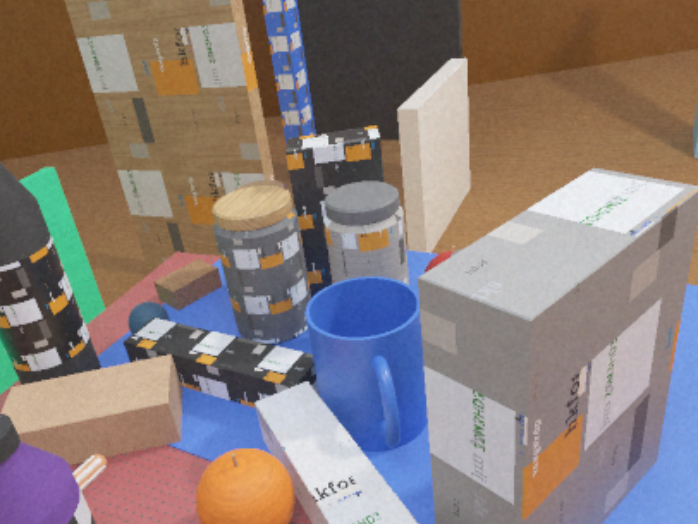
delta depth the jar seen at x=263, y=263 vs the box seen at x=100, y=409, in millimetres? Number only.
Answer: 82
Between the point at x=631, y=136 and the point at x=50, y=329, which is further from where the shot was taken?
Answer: point at x=631, y=136
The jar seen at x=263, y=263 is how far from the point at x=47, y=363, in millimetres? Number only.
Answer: 222
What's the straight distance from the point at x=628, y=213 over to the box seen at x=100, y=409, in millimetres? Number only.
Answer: 408
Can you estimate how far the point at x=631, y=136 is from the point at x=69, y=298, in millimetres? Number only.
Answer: 2579
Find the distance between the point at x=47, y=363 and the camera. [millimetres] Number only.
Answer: 570
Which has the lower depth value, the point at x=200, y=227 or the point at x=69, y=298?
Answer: point at x=69, y=298
